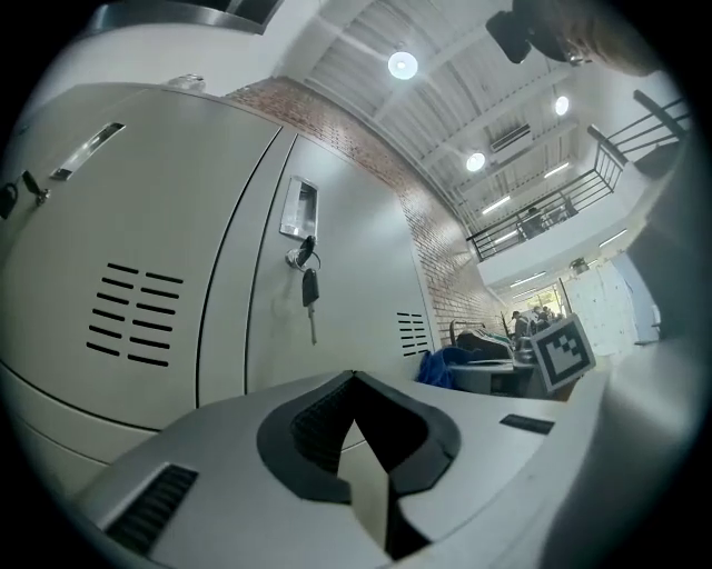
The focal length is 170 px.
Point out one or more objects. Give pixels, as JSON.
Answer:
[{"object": "cloth", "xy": [446, 363]}]

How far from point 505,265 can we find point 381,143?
399.4cm

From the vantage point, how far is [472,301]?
2189 mm

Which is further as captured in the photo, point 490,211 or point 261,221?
point 490,211

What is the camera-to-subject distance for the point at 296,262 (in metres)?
0.152

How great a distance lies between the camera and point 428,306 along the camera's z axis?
28.9cm

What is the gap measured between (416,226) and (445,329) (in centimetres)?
109.1

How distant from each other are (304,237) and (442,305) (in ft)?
4.740

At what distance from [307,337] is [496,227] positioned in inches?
227.58

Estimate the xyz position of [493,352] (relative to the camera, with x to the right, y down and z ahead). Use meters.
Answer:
(0.763, 0.383, 0.743)

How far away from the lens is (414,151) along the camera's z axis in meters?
3.218

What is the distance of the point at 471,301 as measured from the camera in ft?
6.957

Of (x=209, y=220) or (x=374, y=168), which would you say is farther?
(x=374, y=168)

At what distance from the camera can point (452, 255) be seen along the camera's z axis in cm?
230.3

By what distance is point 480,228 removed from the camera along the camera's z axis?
426.8 cm

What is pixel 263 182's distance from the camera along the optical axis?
0.158 metres

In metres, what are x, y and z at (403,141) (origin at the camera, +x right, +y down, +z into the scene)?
(1.023, -3.105, 2.929)

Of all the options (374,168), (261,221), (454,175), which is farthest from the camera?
(454,175)
